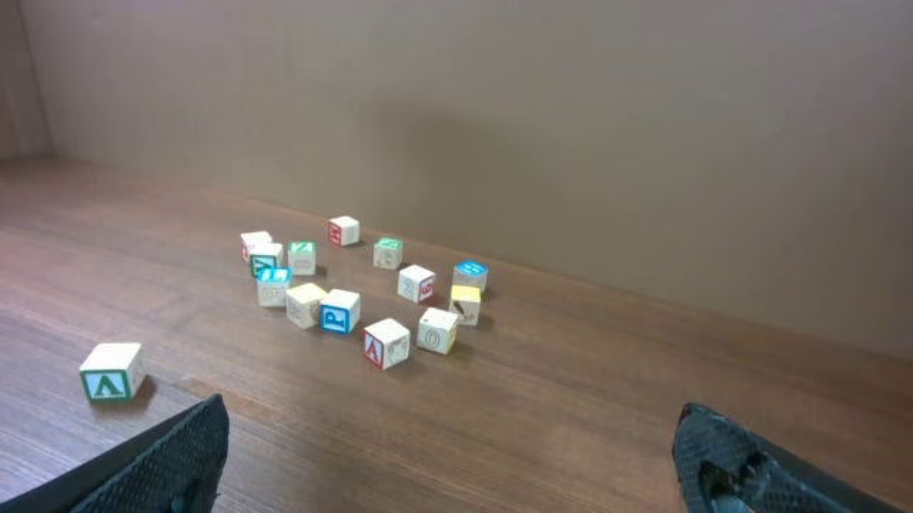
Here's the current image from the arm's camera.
<question>From the camera's view, the space between the cream cube at <435, 339> and the numeral cube at <111, 371> lies on which side of the numeral cube at <111, 371>, left or right?
a. right
b. left</question>
<answer>a</answer>
<question>Numbering the items starting from the image's right edge, which gets number 1, the blue-edged cube at <340, 305> or the numeral cube at <111, 371>?
a. the numeral cube
b. the blue-edged cube</question>
<answer>b</answer>
<question>After a vertical cut through the gripper's center, which piece, right or left, should I keep to hold on to the blue-edged cube at <340, 305>?
a. left
b. right</question>
<answer>a</answer>
